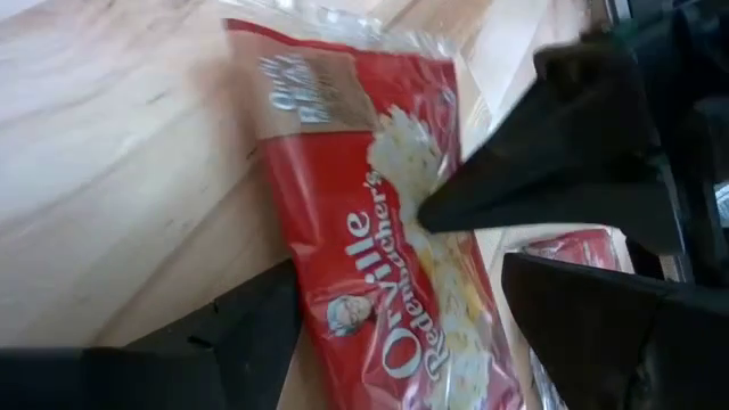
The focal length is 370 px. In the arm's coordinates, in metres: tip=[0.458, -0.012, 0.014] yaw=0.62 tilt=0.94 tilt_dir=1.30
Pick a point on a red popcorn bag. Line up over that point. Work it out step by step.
Red popcorn bag: at (376, 228)
Going straight down, the gripper lands at: (394, 273)
Gap right in the image ≈ -0.007 m
Gap up in the image ≈ 0.014 m
Image right, in the arm's axes = (cos(yaw), sin(yaw)) = (cos(0.62), sin(0.62)) = (0.814, 0.581)
Image up, in the arm's axes = (-sin(yaw), cos(yaw)) = (-0.581, 0.814)
Move = gap right × image right + gap up × image up = -0.007 × (0.814, 0.581) + 0.014 × (-0.581, 0.814) = (-0.014, 0.007) m
New position = tip + move = (0.458, -0.012) + (-0.014, 0.007) = (0.444, -0.005) m
Length of the move = √((-0.014)² + 0.007²) = 0.016 m
Lined up before the move (within 0.02 m)? 0.016 < 0.02, so yes
